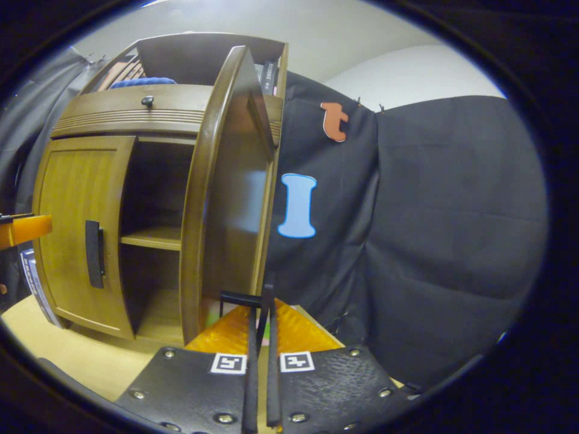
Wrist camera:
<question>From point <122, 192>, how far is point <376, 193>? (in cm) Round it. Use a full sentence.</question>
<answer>Point <122, 192> and point <376, 193> sit about 112 cm from each other.</answer>
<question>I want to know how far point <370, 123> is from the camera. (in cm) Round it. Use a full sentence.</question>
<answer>The camera sees point <370, 123> at a depth of 105 cm.</answer>
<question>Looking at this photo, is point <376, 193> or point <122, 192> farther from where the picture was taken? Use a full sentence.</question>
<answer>Of point <376, 193> and point <122, 192>, the more remote from the camera is point <376, 193>.</answer>
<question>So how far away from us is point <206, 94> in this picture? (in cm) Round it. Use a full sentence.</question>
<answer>The camera sees point <206, 94> at a depth of 30 cm.</answer>
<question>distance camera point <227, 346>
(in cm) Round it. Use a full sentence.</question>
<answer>Measured from the camera, point <227, 346> is 7 cm away.</answer>
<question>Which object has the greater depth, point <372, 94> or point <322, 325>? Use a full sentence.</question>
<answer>Comparing how far point <372, 94> and point <322, 325> are from the camera, the farther is point <372, 94>.</answer>
